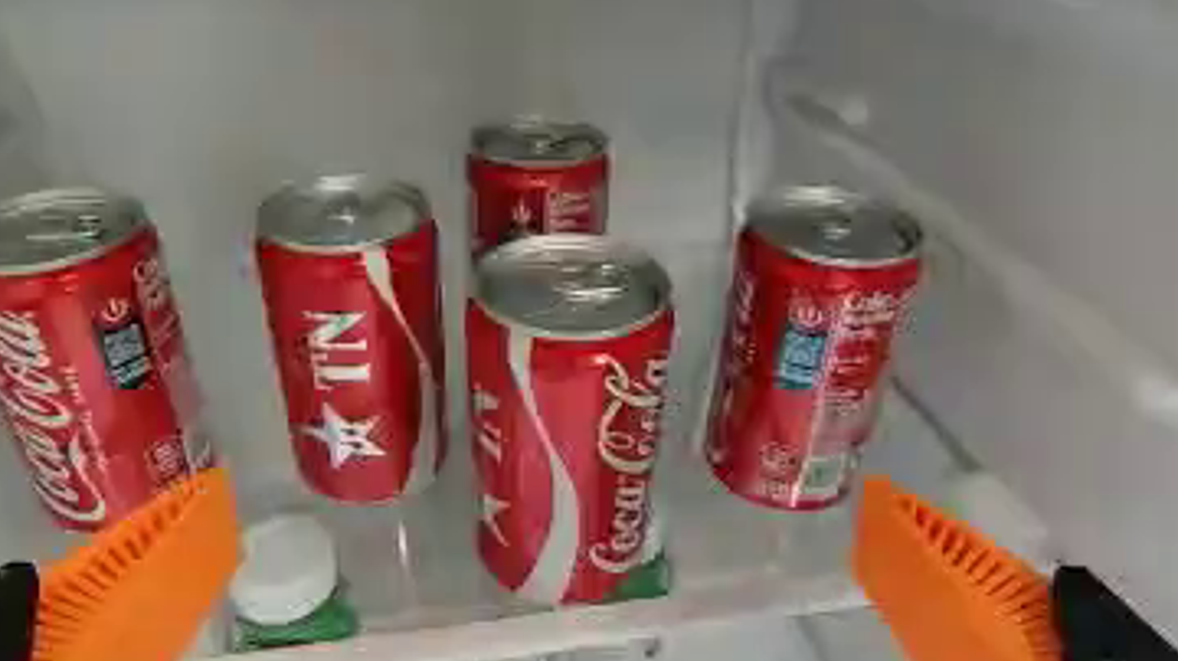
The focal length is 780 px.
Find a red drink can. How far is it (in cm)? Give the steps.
Position in the image: (535, 171)
Edges: (469, 188), (606, 188)
Size in the image = 606 − 469 = 137 px
True size ≈ 5.2 cm
Distance = focal length × true size / size in the image = 780 × 5.2 / 137 = 29.6 cm
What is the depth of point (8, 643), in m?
0.115
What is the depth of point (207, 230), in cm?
42.5
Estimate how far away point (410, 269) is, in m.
0.242
